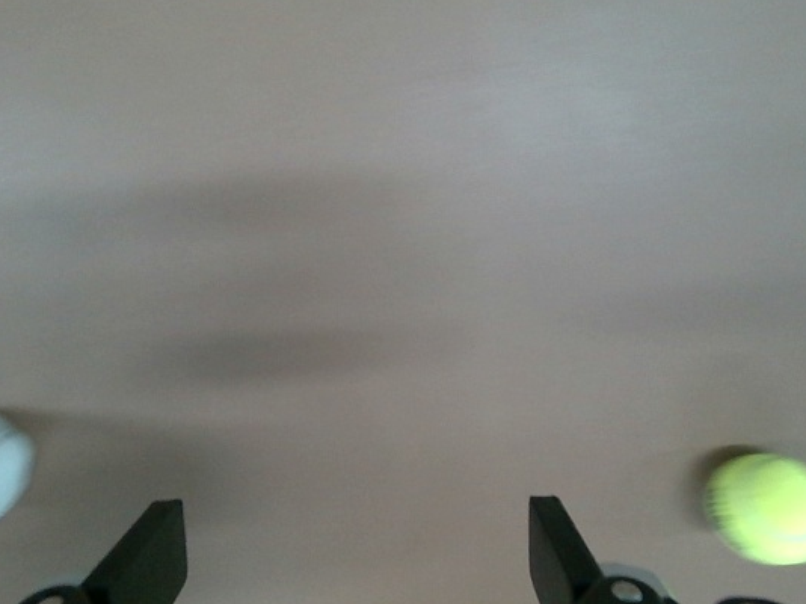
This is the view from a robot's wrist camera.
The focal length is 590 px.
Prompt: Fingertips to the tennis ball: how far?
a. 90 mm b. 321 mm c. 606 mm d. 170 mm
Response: b

